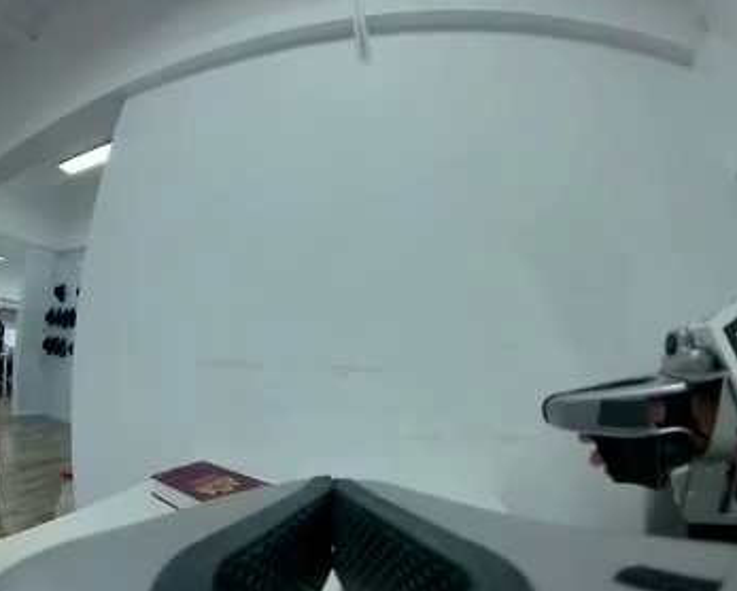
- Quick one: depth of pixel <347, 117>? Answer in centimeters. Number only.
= 89.9
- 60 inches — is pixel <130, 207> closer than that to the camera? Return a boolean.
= True
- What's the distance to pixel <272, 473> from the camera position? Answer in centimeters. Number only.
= 72.8
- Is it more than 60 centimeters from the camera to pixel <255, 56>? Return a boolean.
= True
